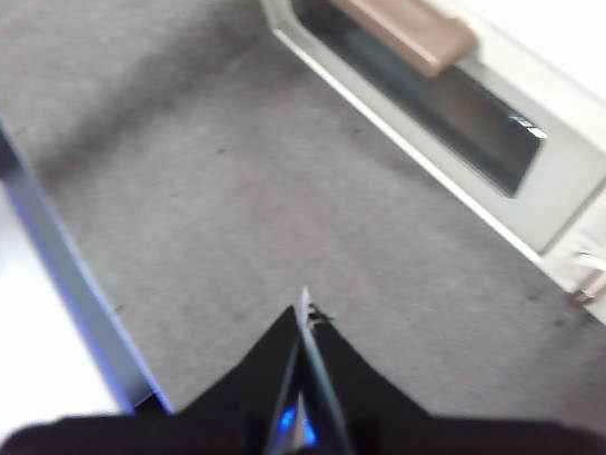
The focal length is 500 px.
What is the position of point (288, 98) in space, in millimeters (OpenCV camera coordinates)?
(-13, -117, 453)

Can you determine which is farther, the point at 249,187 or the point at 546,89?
the point at 249,187

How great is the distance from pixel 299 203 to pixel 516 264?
0.568 feet

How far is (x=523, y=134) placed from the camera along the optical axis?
25.2cm

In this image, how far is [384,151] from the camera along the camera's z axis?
0.420 meters

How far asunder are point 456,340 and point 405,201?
113 millimetres

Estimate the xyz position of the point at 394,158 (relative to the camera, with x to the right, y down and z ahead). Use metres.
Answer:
(0.076, -0.058, 0.416)

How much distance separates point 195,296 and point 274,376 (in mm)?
324

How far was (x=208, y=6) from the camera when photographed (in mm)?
506

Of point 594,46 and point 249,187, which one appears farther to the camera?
point 249,187

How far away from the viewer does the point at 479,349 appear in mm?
355

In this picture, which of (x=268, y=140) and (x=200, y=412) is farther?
(x=268, y=140)

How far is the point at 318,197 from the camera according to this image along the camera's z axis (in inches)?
16.37

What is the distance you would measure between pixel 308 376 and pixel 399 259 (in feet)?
0.945

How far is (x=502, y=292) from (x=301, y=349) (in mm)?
296

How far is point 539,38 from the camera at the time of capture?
7.82 inches

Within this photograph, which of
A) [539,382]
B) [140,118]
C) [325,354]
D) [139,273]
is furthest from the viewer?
[140,118]

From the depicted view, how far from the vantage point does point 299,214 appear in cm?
41.3

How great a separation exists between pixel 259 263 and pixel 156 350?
0.344 feet

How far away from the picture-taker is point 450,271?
377 millimetres

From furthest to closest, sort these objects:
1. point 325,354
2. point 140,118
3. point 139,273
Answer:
point 140,118, point 139,273, point 325,354

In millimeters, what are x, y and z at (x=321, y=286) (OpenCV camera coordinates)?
(15, 46, 390)

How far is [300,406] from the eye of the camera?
0.118 metres
